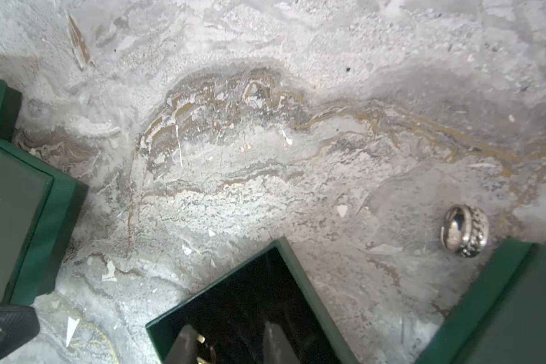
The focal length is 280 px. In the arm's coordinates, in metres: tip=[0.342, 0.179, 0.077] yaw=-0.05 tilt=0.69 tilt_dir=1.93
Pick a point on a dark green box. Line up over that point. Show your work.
Dark green box: pixel (530, 361)
Going straight down, the gripper lands at: (261, 310)
Gap right in the picture ≈ 0.107 m
Gap up in the picture ≈ -0.013 m
Picture right, in the arm's axes = (cos(yaw), sin(yaw)) = (cos(-0.05), sin(-0.05)) = (0.999, -0.050)
Picture up, in the arm's axes = (-sin(yaw), cos(yaw)) = (0.050, 0.999)
Move = gap right × picture right + gap up × picture up = 0.107 × (0.999, -0.050) + (-0.013) × (0.050, 0.999) = (0.106, -0.018) m
New position = tip + move = (0.342, 0.179) + (0.106, -0.018) = (0.448, 0.161) m
Length of the move = √(0.106² + (-0.018)²) = 0.108 m
Lined up already (within 0.02 m)? 0.108 ≥ 0.02, so no
